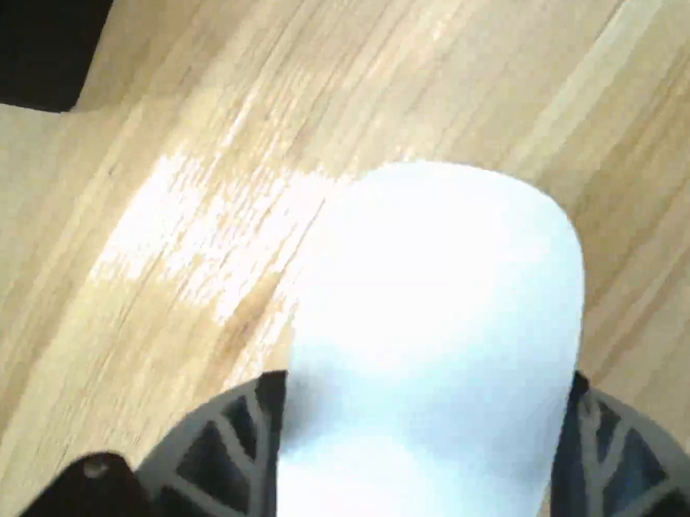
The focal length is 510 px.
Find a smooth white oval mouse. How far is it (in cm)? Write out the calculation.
Location: (441, 272)
Endpoints: (289, 369), (566, 401)
Size in pixels = √((566 − 289)² + (401 − 369)²) = 279 px
Real size ≈ 5.7 cm
Distance from the camera = focal length × real size ÷ size in pixels = 510 × 5.7 ÷ 279 = 10.4 cm
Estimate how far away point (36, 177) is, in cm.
17.3
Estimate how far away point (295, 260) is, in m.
0.163
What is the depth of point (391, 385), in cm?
10.2
